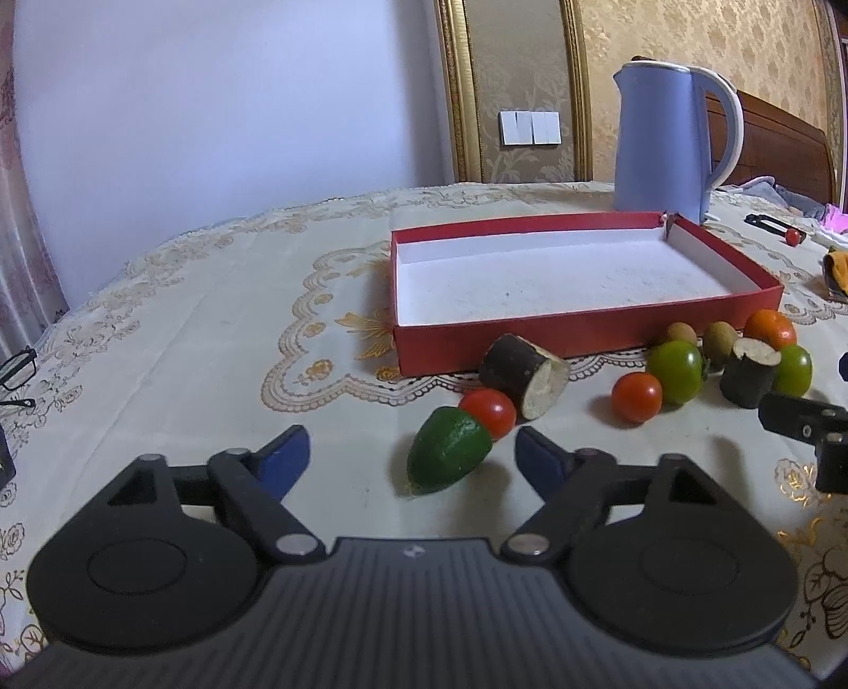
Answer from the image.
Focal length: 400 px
1. Is the green avocado seen at (451,443) more than 5 cm wide, edge to edge?
Nope.
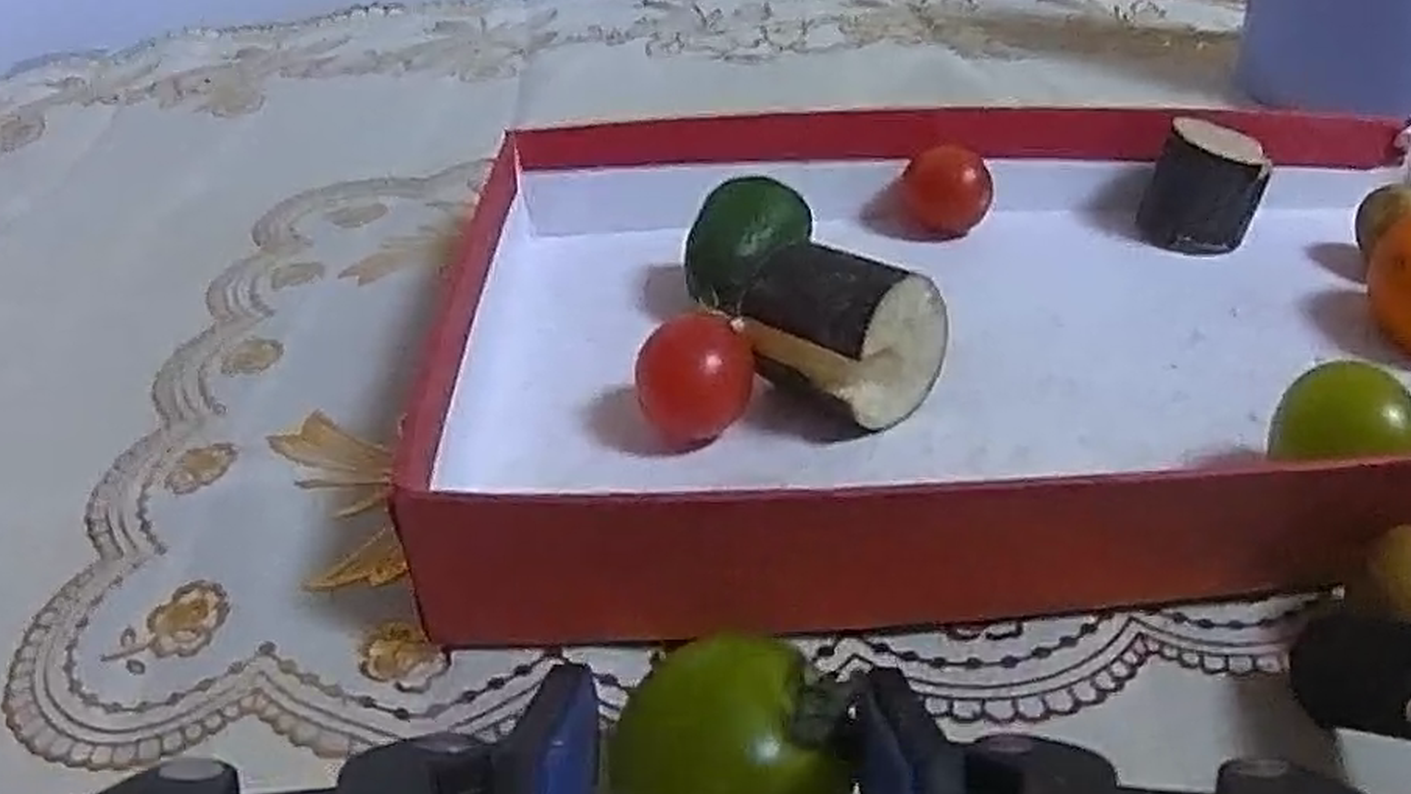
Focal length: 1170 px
2. Is the red tomato seen at (694,362) more than 5 cm wide, edge to edge?
Nope.
